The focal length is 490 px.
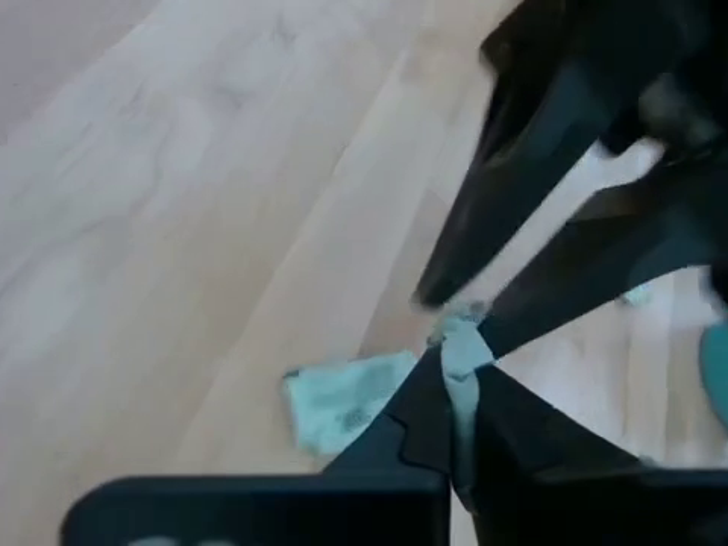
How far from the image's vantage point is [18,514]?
134 mm

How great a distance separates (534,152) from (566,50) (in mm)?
22

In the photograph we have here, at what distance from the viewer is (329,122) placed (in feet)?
0.752

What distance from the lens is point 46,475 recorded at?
0.139m

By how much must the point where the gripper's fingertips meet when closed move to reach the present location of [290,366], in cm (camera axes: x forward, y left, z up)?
(7.7, 4.5, -1.5)

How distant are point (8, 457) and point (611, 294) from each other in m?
0.158

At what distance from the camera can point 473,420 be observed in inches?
3.17

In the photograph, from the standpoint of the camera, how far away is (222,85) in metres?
0.203

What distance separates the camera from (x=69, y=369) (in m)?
0.149

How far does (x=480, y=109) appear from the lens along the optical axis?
0.970 feet

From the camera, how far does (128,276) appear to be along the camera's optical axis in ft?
0.540

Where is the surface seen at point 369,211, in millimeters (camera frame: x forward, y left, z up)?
(227, -3, 28)

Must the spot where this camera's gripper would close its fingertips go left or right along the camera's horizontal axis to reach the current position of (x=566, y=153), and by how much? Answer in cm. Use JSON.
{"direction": "right", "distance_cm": 2.4}

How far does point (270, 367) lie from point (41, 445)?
2.75 inches

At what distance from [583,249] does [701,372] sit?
34.0cm

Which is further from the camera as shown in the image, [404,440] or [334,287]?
[334,287]

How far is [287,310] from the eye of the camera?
19.2cm

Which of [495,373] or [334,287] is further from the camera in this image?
[334,287]

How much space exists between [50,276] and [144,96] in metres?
0.074

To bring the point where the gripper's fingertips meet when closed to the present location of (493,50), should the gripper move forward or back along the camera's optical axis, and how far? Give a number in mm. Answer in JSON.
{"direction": "forward", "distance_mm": 30}

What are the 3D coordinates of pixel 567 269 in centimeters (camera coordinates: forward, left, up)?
(10.6, -4.5, 0.1)

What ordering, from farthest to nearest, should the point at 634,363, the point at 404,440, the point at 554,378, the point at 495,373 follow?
the point at 634,363 > the point at 554,378 > the point at 495,373 > the point at 404,440

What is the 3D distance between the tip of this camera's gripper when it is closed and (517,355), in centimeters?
16.2

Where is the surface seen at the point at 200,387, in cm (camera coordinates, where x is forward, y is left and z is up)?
(16.7, 5.4, -3.8)

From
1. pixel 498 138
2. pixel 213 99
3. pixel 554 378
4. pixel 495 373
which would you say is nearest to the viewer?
pixel 495 373

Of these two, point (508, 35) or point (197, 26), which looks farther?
point (197, 26)
